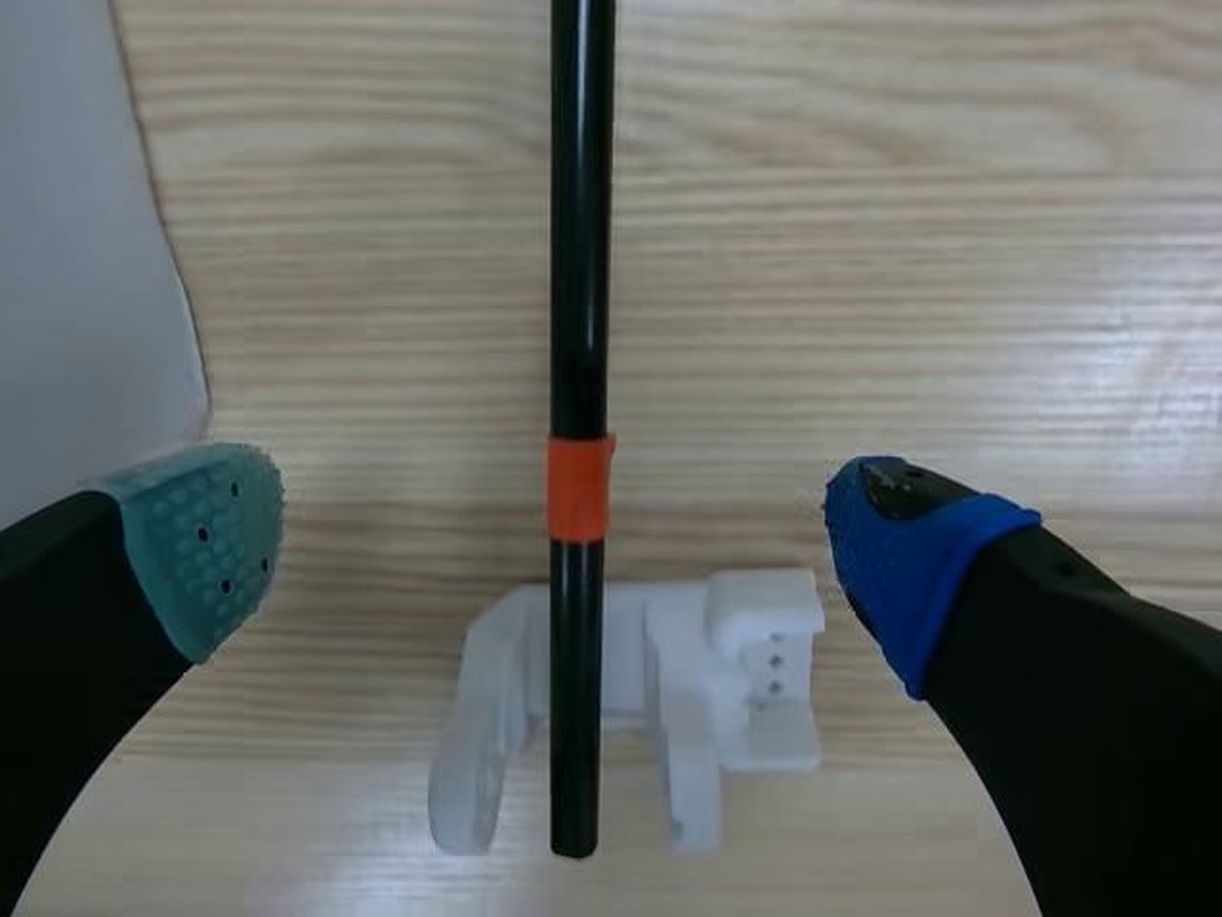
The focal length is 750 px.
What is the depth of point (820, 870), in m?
0.228
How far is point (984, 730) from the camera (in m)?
0.087
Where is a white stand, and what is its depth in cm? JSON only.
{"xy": [650, 705], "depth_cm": 17.8}
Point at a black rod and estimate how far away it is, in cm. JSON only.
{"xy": [579, 230], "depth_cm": 13.3}
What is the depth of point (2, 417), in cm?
17.6
